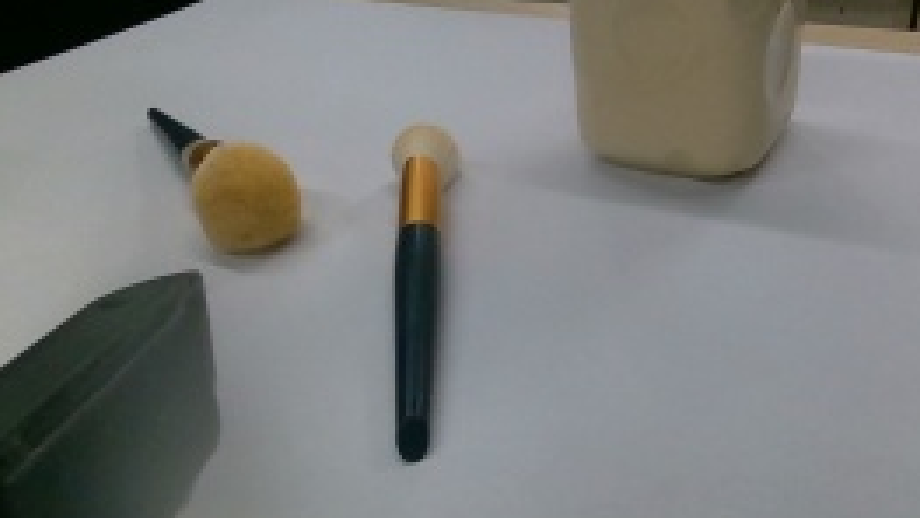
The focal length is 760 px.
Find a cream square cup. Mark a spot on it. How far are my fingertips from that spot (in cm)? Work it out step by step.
Where the fingertips would meet: pixel (569, 291), depth ≈ 11.2 cm
Cream square cup: pixel (690, 15), depth ≈ 27.3 cm
Forward = object depth - fingertip depth = 27.3 - 11.2 = 16.1 cm
Right of the fingertips ≈ 5.6 cm
Down from the fingertips ≈ -9.0 cm
Straight-line distance = sqrt(forward^2 + right^2 + down^2) = sqrt(16.1^2 + 5.6^2 + (-9.0)^2) = 19.3 cm
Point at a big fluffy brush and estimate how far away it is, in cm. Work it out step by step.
Location: (232, 190)
Edge pixels: (194, 187), (270, 151)
Apparent size = sqrt((270 - 194)^2 + (187 - 151)^2) = 84 px
True size ≈ 3.2 cm
Distance = focal length * true size / apparent size = 760 * 3.2 / 84 = 29.0 cm
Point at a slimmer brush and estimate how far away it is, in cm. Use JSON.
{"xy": [418, 285], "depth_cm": 25.1}
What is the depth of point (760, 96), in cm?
29.2
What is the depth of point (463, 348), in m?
0.24
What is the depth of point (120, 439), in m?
0.07
